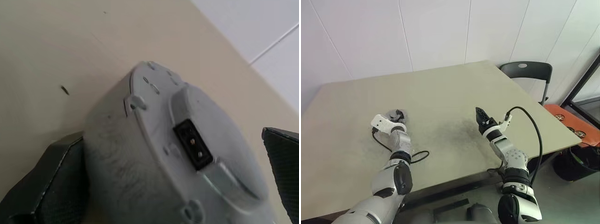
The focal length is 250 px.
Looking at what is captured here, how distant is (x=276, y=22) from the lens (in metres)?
0.445

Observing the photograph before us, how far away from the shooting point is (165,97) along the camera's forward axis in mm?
94

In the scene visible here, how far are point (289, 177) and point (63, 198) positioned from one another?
2.90 inches

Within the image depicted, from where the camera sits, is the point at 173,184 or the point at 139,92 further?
the point at 139,92

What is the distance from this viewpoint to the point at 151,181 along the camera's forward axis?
66 millimetres

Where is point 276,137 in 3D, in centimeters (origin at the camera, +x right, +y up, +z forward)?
(4.9, -1.0, 9.1)

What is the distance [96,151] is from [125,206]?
20 millimetres

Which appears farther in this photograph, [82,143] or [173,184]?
[82,143]

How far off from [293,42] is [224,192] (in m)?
0.492

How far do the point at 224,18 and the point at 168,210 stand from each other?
456 mm

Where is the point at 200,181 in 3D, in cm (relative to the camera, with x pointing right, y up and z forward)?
(1.5, -2.0, 7.0)

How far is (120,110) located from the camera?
0.081 metres

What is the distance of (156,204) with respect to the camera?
65mm

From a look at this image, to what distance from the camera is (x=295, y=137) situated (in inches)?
3.17

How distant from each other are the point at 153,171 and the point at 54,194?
0.087 ft

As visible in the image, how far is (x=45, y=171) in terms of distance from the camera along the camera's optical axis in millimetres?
67

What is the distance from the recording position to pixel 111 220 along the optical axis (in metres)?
0.078

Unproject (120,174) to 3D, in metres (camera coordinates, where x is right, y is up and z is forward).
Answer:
(-0.008, -0.018, 0.073)

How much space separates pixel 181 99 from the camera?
90 millimetres
